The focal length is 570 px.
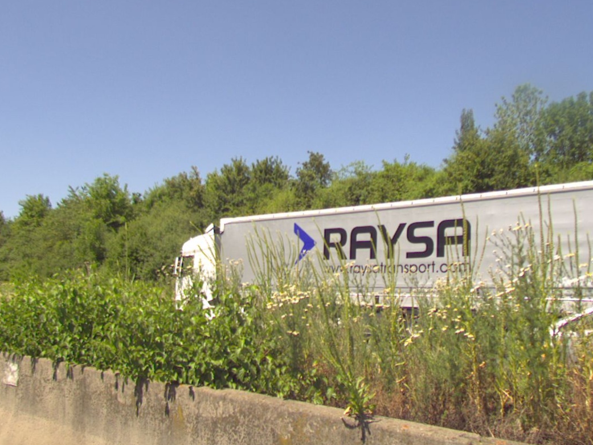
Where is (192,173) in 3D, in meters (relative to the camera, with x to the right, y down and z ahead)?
(-8.34, -3.76, 45.49)

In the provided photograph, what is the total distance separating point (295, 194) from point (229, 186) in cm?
785

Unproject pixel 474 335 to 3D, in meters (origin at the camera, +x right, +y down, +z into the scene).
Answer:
(1.01, 0.62, 3.22)

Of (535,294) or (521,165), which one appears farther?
(521,165)

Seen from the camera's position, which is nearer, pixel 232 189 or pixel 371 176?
pixel 371 176

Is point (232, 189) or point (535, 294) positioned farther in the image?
point (232, 189)

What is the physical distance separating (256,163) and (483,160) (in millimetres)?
18373

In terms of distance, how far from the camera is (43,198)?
62.9m

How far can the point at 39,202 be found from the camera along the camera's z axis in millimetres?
63156

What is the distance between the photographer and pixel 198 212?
140 feet

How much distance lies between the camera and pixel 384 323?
3.98 metres

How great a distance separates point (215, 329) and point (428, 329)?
5.20ft

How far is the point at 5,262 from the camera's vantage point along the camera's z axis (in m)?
57.2

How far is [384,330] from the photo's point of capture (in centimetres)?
391

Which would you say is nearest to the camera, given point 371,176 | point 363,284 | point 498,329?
point 498,329

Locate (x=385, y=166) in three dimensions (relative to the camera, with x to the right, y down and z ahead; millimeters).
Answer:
(5190, -3122, 33757)

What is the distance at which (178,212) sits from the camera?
4561cm

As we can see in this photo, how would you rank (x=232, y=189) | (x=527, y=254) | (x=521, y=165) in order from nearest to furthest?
(x=527, y=254) → (x=521, y=165) → (x=232, y=189)

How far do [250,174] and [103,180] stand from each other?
768 inches

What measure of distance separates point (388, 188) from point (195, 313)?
29377mm

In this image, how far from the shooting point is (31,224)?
202ft

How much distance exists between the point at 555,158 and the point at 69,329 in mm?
34207

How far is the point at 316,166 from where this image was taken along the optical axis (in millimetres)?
35036
